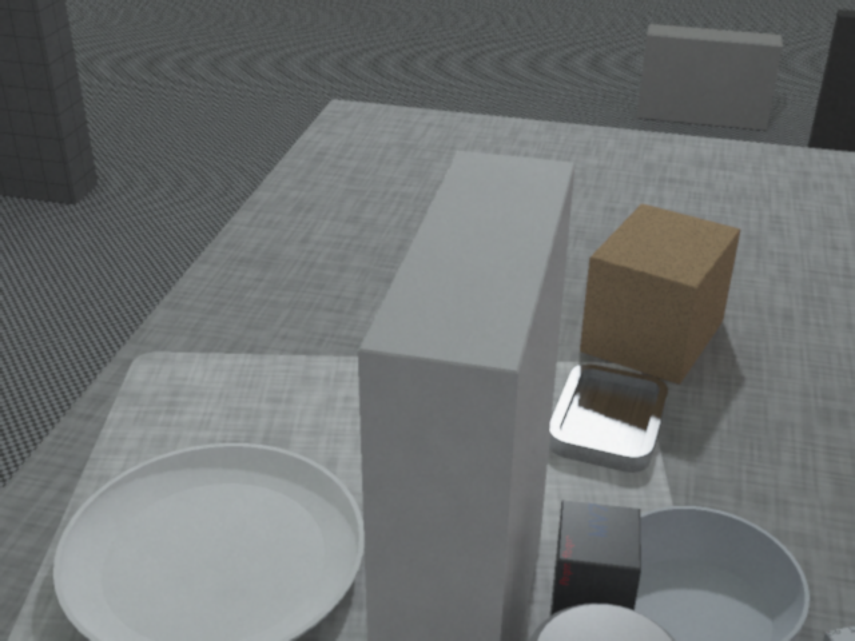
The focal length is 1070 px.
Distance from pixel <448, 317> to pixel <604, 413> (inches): 14
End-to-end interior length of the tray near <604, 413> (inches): 3
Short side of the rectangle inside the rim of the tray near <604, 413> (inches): 2
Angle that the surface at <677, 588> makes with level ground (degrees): 0
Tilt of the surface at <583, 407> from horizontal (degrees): 0
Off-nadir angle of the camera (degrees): 56
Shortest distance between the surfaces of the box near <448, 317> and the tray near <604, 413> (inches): 3
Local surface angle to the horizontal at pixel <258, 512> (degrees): 0
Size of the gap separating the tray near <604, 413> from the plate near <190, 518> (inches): 6
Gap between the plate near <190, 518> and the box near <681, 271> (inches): 9
